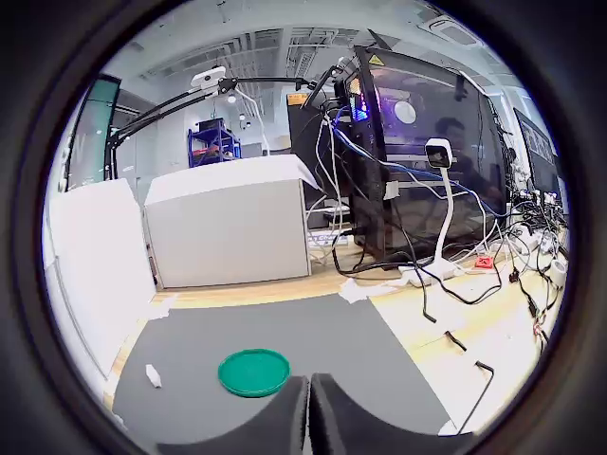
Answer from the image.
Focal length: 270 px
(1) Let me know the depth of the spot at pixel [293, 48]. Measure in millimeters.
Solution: 2846 mm.
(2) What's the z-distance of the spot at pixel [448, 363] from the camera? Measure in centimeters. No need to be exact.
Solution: 22 cm.
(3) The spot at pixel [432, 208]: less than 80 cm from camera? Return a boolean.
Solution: True
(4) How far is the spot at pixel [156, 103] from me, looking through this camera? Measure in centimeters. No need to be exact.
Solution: 279 cm.
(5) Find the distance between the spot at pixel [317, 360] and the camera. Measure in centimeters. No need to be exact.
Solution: 28 cm.
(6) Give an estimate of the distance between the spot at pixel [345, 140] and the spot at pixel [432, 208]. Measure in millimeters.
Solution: 225 mm.
